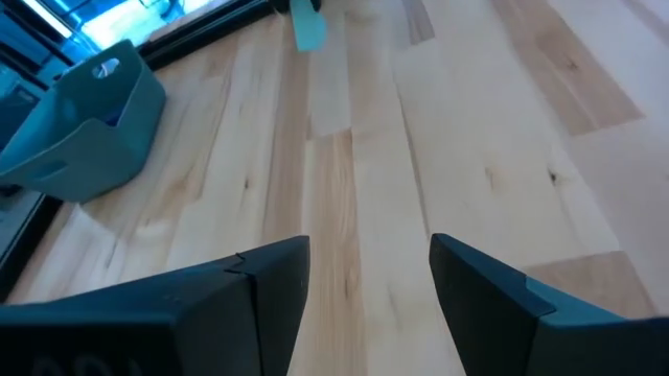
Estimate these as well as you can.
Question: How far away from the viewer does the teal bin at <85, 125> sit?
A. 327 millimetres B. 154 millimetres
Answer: A.

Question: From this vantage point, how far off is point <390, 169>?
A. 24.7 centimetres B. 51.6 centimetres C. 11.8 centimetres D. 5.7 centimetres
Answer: A.

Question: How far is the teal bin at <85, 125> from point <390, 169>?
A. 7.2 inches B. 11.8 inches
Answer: B.

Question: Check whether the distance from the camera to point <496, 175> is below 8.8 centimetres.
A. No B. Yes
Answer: A.

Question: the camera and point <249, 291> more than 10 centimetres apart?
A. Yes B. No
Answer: B.

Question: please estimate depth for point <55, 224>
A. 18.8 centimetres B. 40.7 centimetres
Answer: B.

